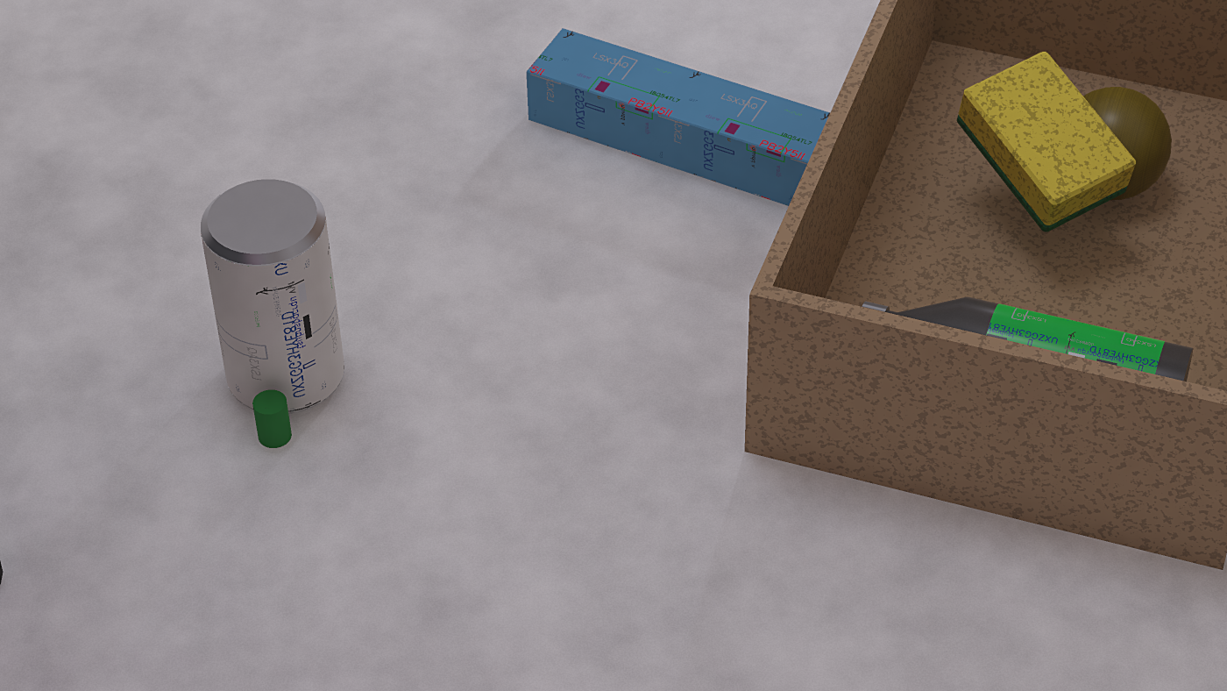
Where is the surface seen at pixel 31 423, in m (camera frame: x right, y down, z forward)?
(-0.321, 0.043, 1.442)

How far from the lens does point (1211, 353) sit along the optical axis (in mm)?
1463

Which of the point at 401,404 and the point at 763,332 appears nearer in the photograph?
the point at 763,332

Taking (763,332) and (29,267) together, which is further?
(29,267)

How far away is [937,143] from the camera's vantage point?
1591 mm

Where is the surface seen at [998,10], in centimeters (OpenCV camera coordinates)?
(24.0, -20.8, 162.5)

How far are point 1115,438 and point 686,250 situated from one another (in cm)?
31.7

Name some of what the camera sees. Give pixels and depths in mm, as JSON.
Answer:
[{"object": "sponge", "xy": [1046, 141], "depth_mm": 1474}, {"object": "can", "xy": [273, 292], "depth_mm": 1373}]

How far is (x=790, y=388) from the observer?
1.373m

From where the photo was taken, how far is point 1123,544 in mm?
1370

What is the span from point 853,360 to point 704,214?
238mm

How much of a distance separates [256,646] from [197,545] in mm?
77

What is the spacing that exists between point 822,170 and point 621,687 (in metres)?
0.300

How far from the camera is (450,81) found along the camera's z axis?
164.2 cm

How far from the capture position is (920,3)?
158.3 centimetres

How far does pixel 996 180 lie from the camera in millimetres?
1567

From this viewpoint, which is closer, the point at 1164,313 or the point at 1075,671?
the point at 1075,671

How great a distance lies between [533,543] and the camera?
1377 mm
